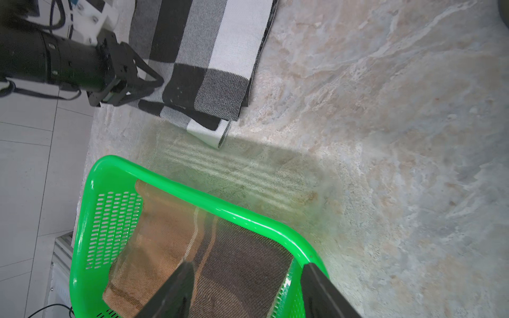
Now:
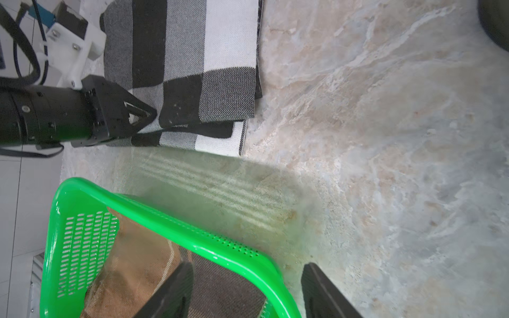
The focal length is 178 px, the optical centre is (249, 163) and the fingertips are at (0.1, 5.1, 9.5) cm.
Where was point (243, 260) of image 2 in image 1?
[274, 224]
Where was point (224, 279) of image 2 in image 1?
[247, 254]
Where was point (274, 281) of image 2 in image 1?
[303, 243]
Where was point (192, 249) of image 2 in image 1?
[224, 216]
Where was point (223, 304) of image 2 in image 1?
[245, 277]
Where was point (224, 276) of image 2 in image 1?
[247, 251]
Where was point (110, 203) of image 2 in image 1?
[144, 176]
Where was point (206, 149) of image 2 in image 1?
[228, 135]
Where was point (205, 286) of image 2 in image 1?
[227, 261]
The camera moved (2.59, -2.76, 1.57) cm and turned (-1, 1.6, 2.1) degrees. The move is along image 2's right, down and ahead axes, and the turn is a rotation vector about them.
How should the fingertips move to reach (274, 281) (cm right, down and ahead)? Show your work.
In image 1: (303, 243)
Lens distortion: small
With the camera's turn undone = (303, 243) rotated by (1, -1.6, -2.1) degrees = (300, 237)
Shift in y = 237 - 281 = -44 px
Pixels from centre = 237 - 163 = 74 px
Depth = (focal length * move down - pixels from centre * move ahead) / shift = (178 * (-2.76) - 74 * 1.57) / (-44) = (-491.28 - 116.18) / (-44) = -607.46 / (-44) = 13.8 cm
Right of the camera ≈ 2.0 cm
Down from the camera ≈ 8.5 cm
From the fingertips = (right, down, depth) - fingertips = (2.0, 8.5, 13.8) - (0.1, 5.1, 9.5) = (1.9, 3.4, 4.3) cm
If I closed now, would that point be between the fingertips? no
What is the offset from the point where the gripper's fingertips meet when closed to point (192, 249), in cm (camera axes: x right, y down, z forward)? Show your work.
In image 1: (224, 216)
Lens distortion: small
With the camera's turn undone = (224, 216) rotated by (1, -1.6, -2.1) degrees = (221, 214)
Shift in y = 214 - 249 = -35 px
Pixels from centre = 214 - 163 = 51 px
Depth = (focal length * move down - pixels from centre * move ahead) / shift = (178 * (-2.76) - 51 * 1.57) / (-35) = (-491.28 - 80.07) / (-35) = -571.35 / (-35) = 16.3 cm
Right of the camera ≈ -5.2 cm
Down from the camera ≈ 7.4 cm
From the fingertips = (right, down, depth) - fingertips = (-5.2, 7.4, 16.3) - (0.1, 5.1, 9.5) = (-5.3, 2.3, 6.8) cm
If I closed now, would that point be between the fingertips? no
